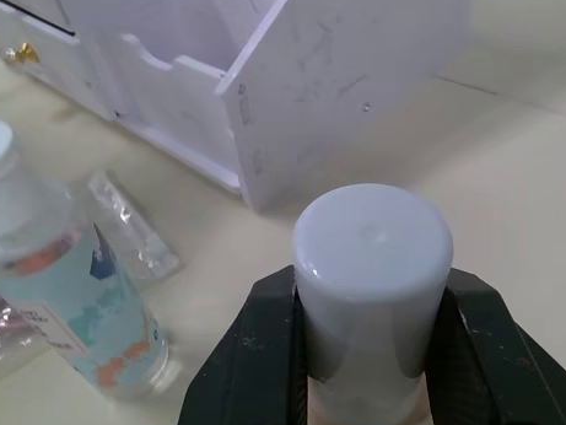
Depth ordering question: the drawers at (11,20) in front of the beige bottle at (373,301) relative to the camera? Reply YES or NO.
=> NO
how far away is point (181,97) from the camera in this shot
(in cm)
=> 21.5 cm
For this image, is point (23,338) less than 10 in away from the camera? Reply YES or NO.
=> YES
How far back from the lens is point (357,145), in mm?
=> 227 mm
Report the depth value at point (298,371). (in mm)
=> 67 mm
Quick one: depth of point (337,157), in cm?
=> 22.2 cm
